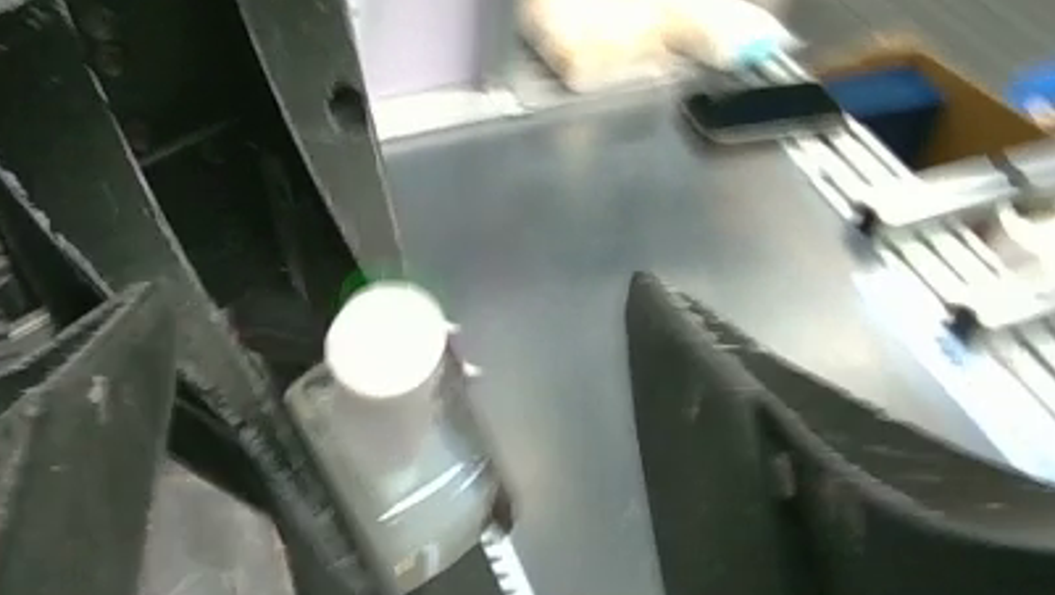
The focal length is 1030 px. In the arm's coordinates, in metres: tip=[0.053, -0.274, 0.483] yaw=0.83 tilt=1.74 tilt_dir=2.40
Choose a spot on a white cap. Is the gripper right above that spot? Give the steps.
White cap: at (388, 335)
Where the gripper would land: (400, 298)
Error right in the image: about -0.002 m
Error up in the image: about -0.008 m
Image right, in the arm's axes = (cos(yaw), sin(yaw)) = (cos(0.83), sin(0.83)) = (0.675, 0.738)
Image up, in the arm's axes = (-sin(yaw), cos(yaw)) = (-0.738, 0.675)
Move = error right * image right + error up * image up = -0.002 * (0.675, 0.738) + (-0.008) * (-0.738, 0.675) = (0.005, -0.007) m
New position = tip + move = (0.053, -0.274) + (0.005, -0.007) = (0.058, -0.281) m
Length of the move = sqrt(0.005^2 + (-0.007)^2) = 0.009 m
Lined up (within 0.02 m)? 0.009 < 0.02, so yes
